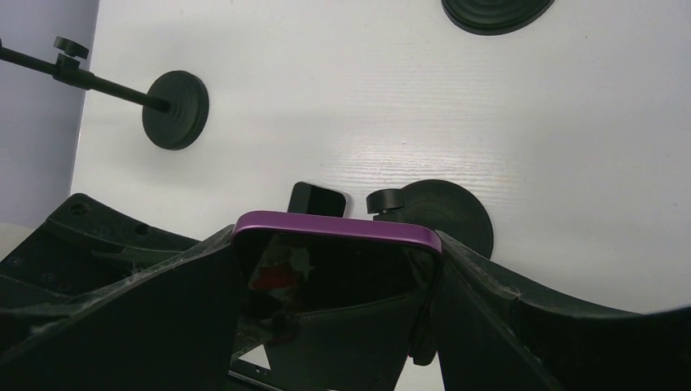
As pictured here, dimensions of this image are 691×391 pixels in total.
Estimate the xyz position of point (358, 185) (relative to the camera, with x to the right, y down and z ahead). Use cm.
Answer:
(1.7, -0.9, 38.7)

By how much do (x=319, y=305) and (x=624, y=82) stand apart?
33.6cm

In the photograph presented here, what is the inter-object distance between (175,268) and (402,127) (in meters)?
0.314

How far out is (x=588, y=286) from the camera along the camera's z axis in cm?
30.1

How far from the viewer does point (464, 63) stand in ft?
1.160

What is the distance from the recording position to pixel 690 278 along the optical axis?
277 mm

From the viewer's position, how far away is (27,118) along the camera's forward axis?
0.561 meters

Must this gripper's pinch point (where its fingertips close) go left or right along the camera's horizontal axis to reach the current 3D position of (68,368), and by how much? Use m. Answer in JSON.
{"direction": "left", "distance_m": 0.039}

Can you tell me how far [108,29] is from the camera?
0.572m

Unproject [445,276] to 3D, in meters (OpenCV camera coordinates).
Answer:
(0.034, 0.027, 0.116)

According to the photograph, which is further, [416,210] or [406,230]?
[416,210]

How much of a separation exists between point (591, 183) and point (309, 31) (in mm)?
342

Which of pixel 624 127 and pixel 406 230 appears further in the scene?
pixel 624 127

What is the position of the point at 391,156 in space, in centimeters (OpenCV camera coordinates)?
(5.2, -4.0, 37.5)

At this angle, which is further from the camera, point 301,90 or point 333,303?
point 301,90

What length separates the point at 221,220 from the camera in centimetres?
45.4

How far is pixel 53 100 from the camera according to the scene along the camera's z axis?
23.29 inches

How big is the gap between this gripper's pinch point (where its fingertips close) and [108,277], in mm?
127

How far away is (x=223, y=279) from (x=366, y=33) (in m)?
0.360

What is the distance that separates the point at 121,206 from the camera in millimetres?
530

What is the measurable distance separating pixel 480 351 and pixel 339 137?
0.330 metres

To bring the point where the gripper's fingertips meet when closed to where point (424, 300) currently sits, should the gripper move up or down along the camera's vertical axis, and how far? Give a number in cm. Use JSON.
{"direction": "down", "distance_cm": 1.9}

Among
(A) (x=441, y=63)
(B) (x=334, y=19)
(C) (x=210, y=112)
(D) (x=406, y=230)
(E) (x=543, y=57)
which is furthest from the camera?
(C) (x=210, y=112)

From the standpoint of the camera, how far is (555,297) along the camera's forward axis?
79 millimetres

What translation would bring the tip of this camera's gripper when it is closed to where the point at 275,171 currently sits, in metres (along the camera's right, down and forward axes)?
(-0.079, -0.046, 0.279)

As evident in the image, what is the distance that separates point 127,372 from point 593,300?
35.2 centimetres

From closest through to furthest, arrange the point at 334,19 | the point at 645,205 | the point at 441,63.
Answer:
the point at 645,205, the point at 441,63, the point at 334,19
